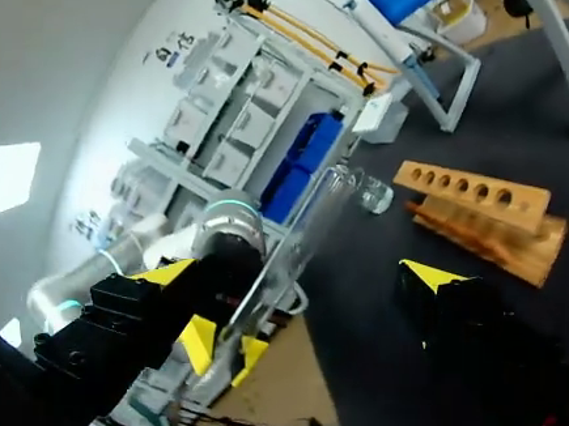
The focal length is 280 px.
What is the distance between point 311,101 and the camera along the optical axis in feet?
7.615

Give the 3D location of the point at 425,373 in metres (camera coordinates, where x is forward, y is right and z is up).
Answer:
(0.256, 0.159, -0.198)

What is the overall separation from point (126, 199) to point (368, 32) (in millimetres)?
2066

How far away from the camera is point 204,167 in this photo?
7.437ft

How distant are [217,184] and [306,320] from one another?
159.7 cm

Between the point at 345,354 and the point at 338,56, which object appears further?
the point at 338,56

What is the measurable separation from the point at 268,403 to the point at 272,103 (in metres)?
2.265

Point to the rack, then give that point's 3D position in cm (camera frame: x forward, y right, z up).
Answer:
(484, 207), at (20.4, 18.1, -0.2)

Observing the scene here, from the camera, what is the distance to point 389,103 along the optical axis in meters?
0.574

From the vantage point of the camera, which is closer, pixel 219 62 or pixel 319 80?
pixel 219 62

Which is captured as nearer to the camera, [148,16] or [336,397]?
[336,397]

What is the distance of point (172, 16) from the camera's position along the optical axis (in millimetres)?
1937

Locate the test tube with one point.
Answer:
[301, 241]

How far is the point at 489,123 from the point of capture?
1.058ft

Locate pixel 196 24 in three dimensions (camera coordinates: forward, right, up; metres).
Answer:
(1.992, -0.840, 1.677)

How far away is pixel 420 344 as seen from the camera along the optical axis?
0.288 m

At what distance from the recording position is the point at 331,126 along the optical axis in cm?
179.4

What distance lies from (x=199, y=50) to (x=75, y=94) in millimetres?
1236

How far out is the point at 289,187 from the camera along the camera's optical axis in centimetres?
191.5
